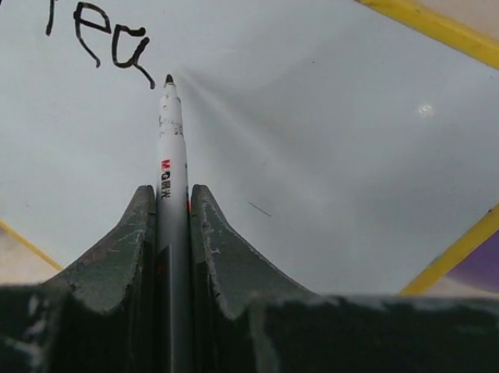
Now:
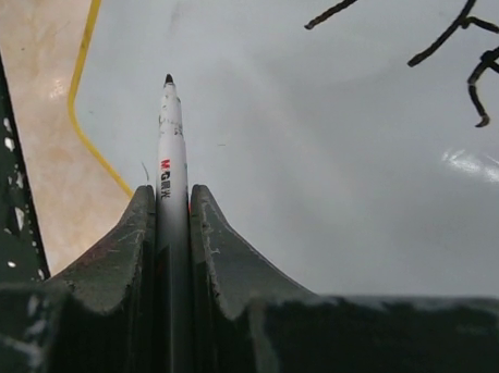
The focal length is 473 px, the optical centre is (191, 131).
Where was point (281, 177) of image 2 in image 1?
[34, 147]
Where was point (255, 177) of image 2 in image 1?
[22, 153]
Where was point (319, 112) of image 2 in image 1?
[27, 87]
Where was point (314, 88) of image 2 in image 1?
[16, 70]
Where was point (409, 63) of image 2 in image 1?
[48, 34]
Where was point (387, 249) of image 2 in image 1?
[109, 180]
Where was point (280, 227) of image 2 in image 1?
[53, 188]
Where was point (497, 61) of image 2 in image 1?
[83, 17]
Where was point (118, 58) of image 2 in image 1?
out of view
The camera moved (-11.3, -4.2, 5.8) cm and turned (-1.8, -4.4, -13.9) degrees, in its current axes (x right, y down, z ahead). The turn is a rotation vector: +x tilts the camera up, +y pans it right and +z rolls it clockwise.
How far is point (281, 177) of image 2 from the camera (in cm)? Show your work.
In image 1: (34, 147)
Lens distortion: small
Corrected for the turn = (34, 147) rotated by (1.8, 4.4, 13.9) degrees = (75, 99)
Shift in x = 75 - 281 = -206 px
Pixels from centre = 75 - 191 = -116 px
Depth = (focal length × move right - pixels from centre × move ahead) / shift = (473 × (-11.3) - (-116) × 5.8) / (-206) = (-5344.9 - (-672.8)) / (-206) = -4672.1 / (-206) = 22.7 cm
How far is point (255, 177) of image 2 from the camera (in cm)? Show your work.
In image 1: (22, 153)
Lens distortion: small
Corrected for the turn = (22, 153) rotated by (1.8, 4.4, 13.9) degrees = (63, 102)
Shift in x = 63 - 255 = -192 px
Pixels from centre = 63 - 191 = -128 px
Depth = (focal length × move right - pixels from centre × move ahead) / shift = (473 × (-11.3) - (-128) × 5.8) / (-192) = (-5344.9 - (-742.4)) / (-192) = -4602.5 / (-192) = 24.0 cm
